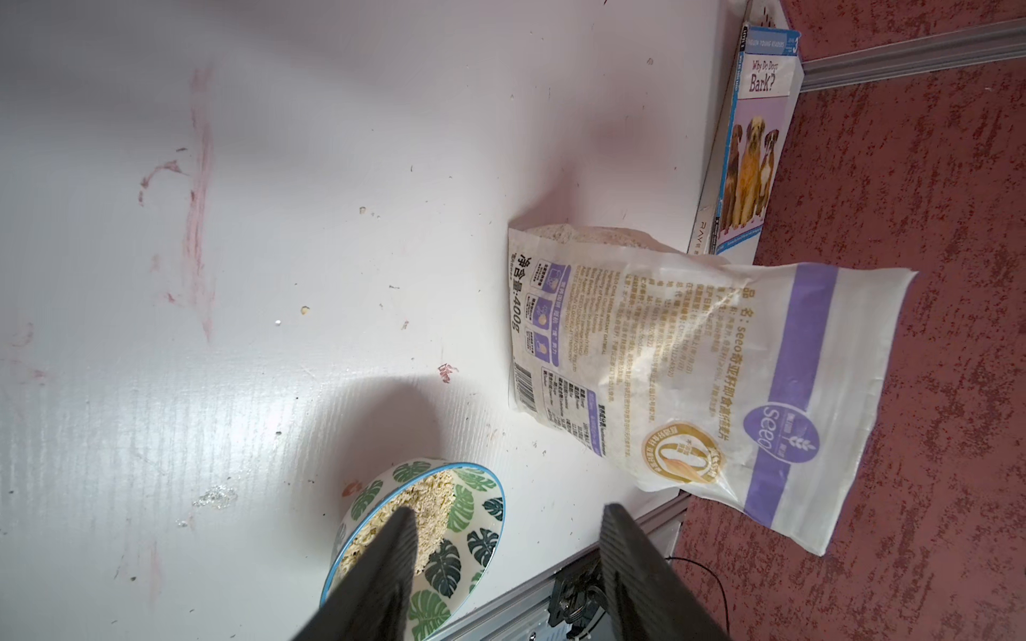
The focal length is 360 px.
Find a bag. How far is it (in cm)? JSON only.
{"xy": [710, 370], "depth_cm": 18.8}
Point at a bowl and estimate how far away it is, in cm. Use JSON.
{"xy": [447, 581], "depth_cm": 25.7}
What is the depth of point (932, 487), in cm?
49.8
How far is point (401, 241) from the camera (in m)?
0.218
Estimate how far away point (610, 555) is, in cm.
8.9
